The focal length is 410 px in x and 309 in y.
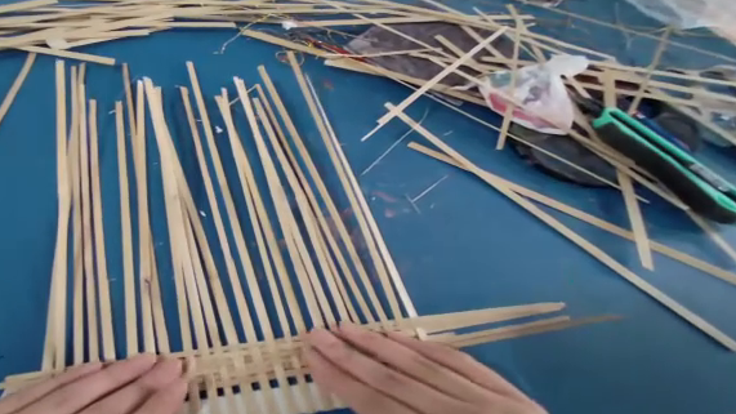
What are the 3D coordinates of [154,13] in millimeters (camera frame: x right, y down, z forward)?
(-205, -256, 344)

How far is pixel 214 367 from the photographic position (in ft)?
0.68

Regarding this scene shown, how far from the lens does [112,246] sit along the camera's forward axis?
0.22m

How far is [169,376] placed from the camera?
19.0cm

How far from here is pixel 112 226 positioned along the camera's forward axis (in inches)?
8.93

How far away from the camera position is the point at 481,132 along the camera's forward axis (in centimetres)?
39.8

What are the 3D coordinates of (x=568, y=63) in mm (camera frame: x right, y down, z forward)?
(172, -177, 444)

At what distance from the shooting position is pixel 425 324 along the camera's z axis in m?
0.27

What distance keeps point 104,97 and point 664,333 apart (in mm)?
441

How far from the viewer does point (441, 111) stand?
393 millimetres

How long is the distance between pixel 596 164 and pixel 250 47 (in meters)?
0.33

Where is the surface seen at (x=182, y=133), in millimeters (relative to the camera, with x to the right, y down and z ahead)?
(-140, -75, 283)

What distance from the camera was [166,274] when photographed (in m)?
0.23

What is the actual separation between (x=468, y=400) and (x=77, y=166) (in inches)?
11.00

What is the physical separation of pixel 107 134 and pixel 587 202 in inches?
14.83

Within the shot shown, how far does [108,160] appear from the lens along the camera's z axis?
25.0cm

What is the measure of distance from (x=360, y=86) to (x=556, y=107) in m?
0.17
